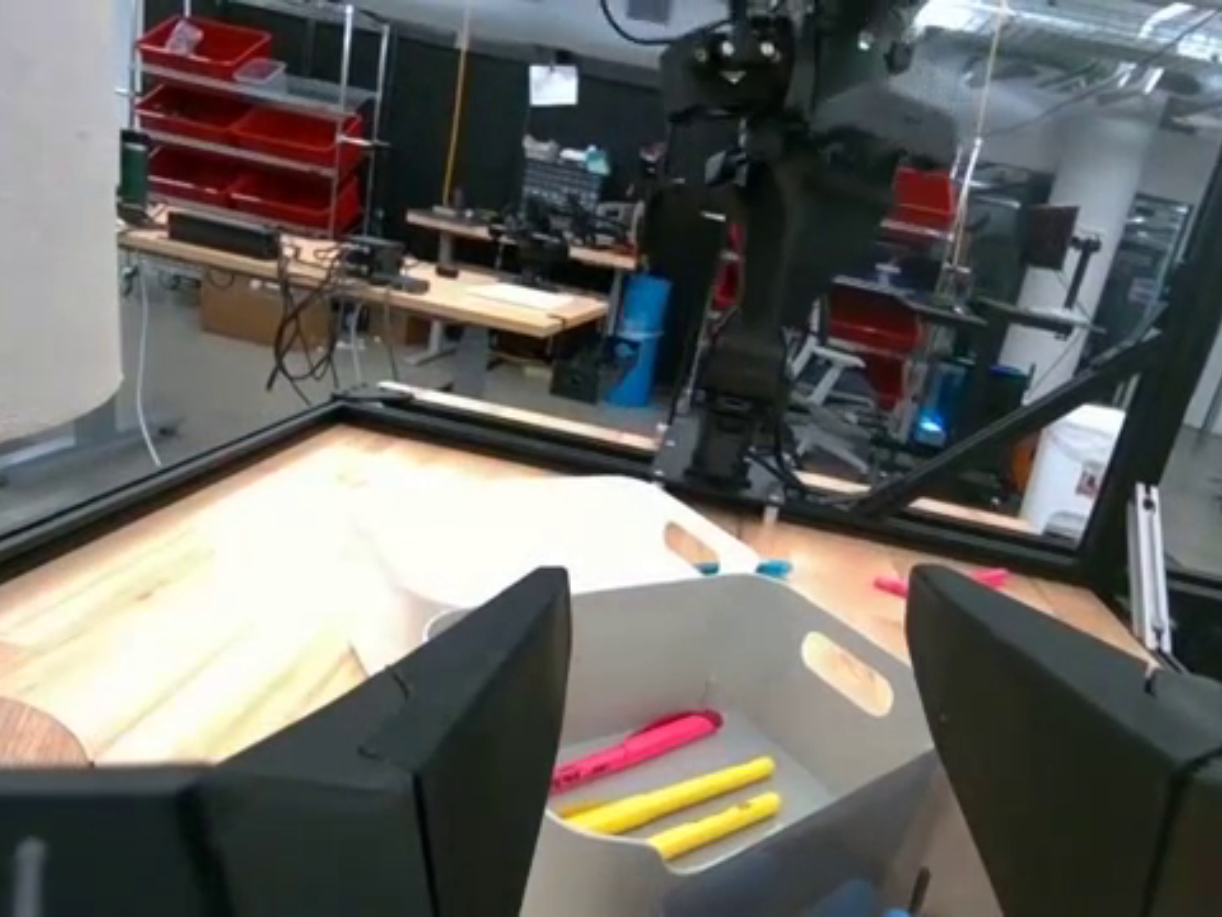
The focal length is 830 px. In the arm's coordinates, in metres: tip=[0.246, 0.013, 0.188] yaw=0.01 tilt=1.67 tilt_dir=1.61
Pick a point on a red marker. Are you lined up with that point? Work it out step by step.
Red marker: pixel (678, 729)
Where the gripper would land if lowered vertically: below the picture
Error right in the picture ≈ 0.032 m
Error up in the picture ≈ 0.260 m
Picture right, in the arm's axes = (cos(yaw), sin(yaw)) = (cos(0.01), sin(0.01)) = (1.000, 0.010)
Picture up, in the arm's axes = (-sin(yaw), cos(yaw)) = (-0.010, 1.000)
Move = error right × picture right + error up × picture up = 0.032 × (1.000, 0.010) + 0.260 × (-0.010, 1.000) = (0.029, 0.260) m
New position = tip + move = (0.246, 0.013) + (0.029, 0.260) = (0.275, 0.273) m
Distance to move = √(0.029² + 0.260²) = 0.262 m
Lined up (within 0.02 m)? 0.262 ≥ 0.02, so no
